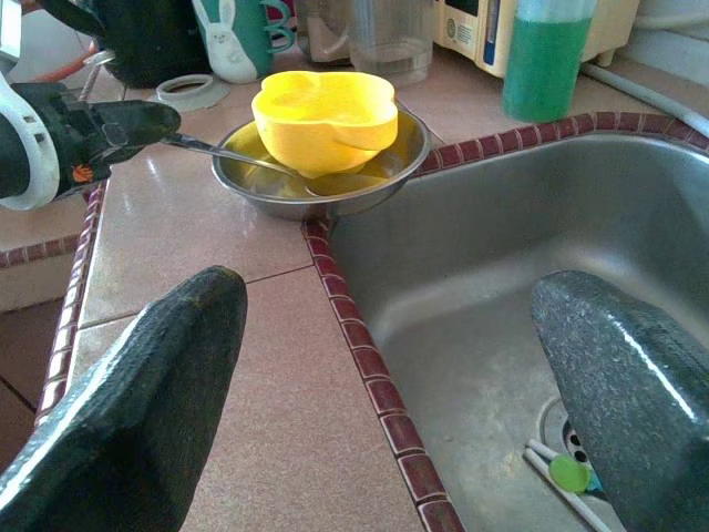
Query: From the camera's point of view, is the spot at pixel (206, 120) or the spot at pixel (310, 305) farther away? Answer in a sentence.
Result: The spot at pixel (206, 120) sits farther back.
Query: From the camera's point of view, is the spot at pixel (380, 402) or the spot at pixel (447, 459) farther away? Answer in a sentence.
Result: The spot at pixel (447, 459) sits farther back.
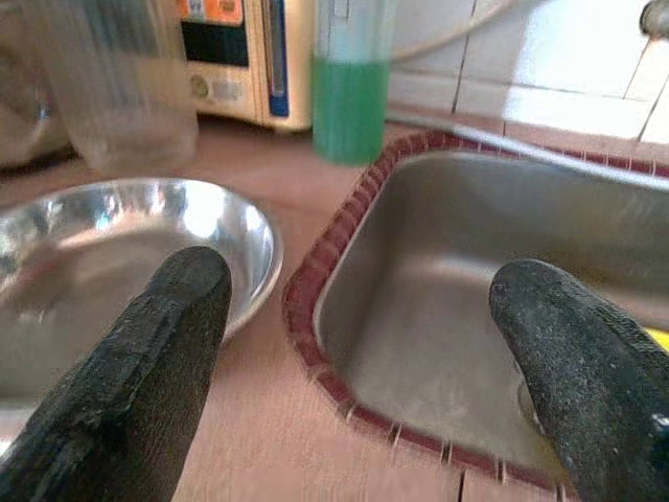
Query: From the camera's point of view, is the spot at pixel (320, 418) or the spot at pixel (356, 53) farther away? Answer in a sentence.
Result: The spot at pixel (356, 53) sits farther back.
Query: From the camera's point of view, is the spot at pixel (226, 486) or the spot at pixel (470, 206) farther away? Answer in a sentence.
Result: The spot at pixel (470, 206) sits farther back.
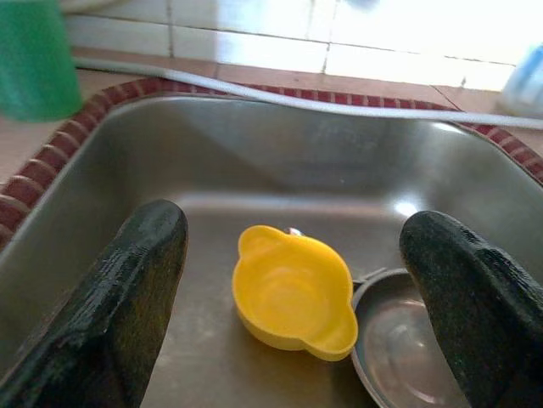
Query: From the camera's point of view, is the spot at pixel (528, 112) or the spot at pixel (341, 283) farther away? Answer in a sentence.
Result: The spot at pixel (528, 112) sits farther back.
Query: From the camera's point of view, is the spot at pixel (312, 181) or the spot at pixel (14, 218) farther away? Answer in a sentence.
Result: The spot at pixel (312, 181) sits farther back.
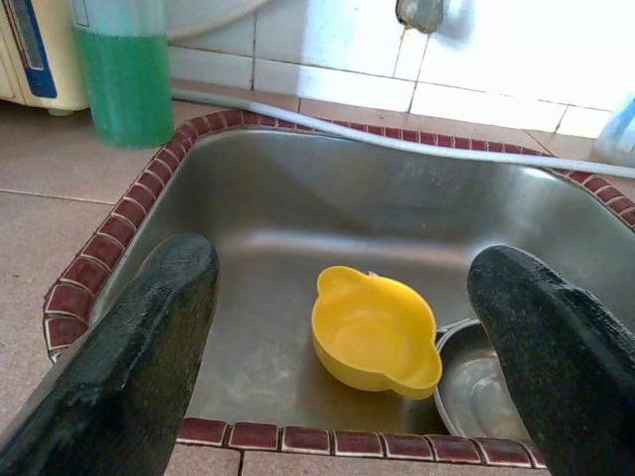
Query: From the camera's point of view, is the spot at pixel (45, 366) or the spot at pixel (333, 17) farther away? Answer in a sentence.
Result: The spot at pixel (333, 17) sits farther back.
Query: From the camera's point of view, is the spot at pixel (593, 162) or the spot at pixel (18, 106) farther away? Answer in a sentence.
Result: The spot at pixel (593, 162) sits farther back.
